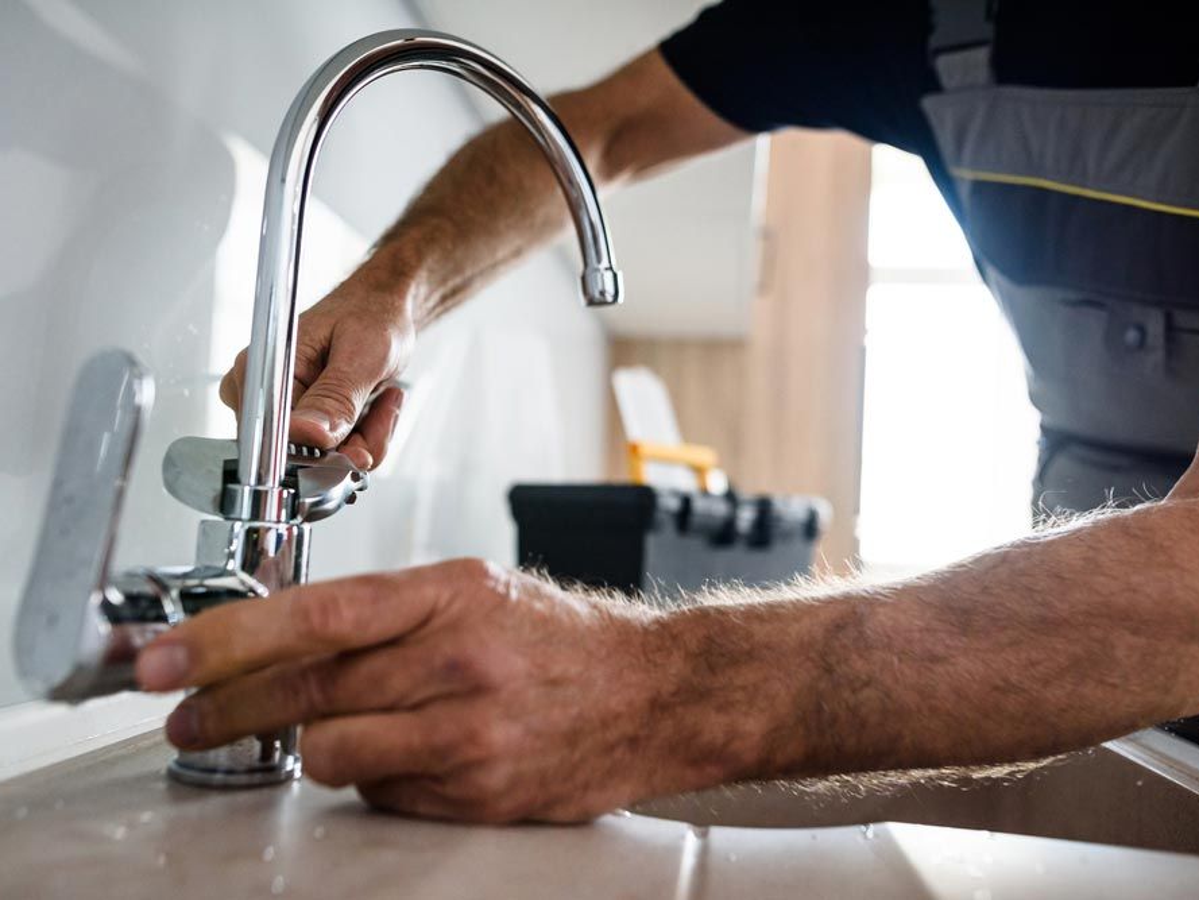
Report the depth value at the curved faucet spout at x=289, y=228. 0.700m.
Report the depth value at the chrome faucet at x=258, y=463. 0.681m.
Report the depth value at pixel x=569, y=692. 0.650m.
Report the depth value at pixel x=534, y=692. 0.644m.
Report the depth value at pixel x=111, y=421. 0.581m.
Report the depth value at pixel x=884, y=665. 0.689m.
